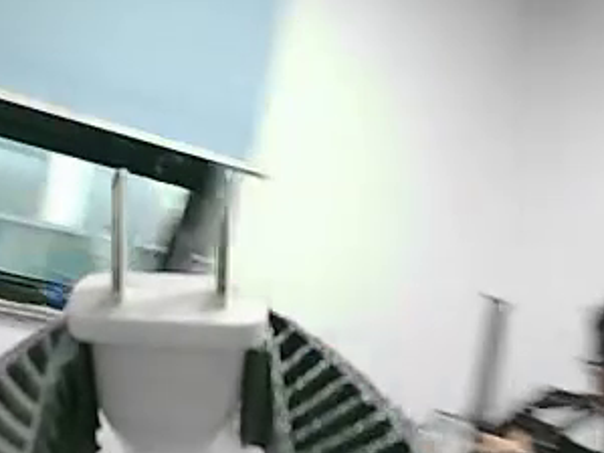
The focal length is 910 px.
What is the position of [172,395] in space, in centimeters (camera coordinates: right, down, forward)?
(-1.7, 2.2, 11.9)

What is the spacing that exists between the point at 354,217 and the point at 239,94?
547mm

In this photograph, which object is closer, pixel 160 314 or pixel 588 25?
pixel 160 314

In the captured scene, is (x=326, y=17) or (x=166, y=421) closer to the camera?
(x=166, y=421)

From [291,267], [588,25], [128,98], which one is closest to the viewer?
[128,98]

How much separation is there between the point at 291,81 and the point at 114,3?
0.603 metres

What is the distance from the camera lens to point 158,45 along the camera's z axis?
2.346 m

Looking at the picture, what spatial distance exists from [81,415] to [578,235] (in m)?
3.070

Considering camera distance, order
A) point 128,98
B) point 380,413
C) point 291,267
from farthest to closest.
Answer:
point 291,267 → point 128,98 → point 380,413

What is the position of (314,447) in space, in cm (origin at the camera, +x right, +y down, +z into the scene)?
(0.1, 2.3, 9.8)

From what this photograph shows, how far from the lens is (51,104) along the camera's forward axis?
2186mm

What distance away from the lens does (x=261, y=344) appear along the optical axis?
0.379ft

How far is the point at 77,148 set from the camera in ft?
7.607

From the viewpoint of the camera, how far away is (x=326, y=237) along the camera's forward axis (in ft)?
8.976

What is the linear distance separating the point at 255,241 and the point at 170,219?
262 mm

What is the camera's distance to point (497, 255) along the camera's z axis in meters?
3.130

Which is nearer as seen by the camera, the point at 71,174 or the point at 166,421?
the point at 166,421

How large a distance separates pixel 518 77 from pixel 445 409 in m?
1.120

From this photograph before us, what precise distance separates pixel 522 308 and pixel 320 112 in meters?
0.971

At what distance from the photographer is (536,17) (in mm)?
3237

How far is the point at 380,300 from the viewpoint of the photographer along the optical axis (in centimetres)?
285.4

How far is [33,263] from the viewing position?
2308 mm

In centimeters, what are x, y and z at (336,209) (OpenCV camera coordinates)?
(10.1, -5.2, 275.1)
